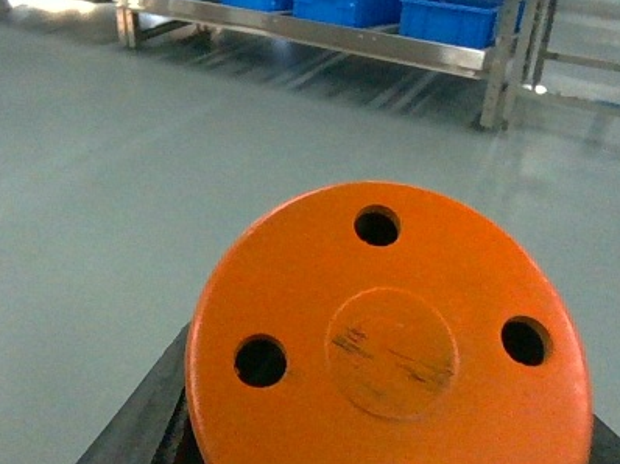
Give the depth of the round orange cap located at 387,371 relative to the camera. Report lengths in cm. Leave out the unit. 6.8
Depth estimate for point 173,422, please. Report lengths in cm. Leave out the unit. 6.9
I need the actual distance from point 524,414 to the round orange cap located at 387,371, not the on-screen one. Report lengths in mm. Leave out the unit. 15
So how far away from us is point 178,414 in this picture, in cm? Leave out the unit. 6.9
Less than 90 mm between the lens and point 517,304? Yes
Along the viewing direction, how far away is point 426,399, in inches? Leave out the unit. 2.7
